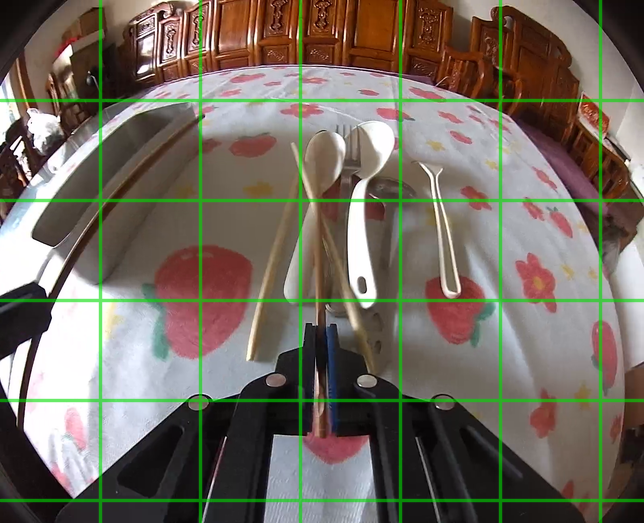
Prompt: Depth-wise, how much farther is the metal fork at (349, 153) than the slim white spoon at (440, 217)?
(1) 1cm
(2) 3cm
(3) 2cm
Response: 2

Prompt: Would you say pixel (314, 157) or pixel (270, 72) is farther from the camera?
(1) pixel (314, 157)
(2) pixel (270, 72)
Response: 2

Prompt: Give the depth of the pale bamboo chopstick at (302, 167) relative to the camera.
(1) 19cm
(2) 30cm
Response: 1

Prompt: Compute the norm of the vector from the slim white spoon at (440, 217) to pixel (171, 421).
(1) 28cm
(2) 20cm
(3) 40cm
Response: 2

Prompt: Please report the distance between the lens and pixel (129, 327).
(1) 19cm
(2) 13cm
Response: 2

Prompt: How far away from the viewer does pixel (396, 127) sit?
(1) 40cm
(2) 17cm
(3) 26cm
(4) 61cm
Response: 3

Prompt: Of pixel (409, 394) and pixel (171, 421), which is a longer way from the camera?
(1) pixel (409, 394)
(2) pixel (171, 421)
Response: 1

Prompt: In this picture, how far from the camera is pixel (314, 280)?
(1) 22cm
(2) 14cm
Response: 2

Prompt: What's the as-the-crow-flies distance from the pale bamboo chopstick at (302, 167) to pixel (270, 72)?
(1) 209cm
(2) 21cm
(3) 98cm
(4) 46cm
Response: 4

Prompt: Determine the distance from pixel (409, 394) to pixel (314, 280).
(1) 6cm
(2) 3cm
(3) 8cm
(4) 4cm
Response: 3

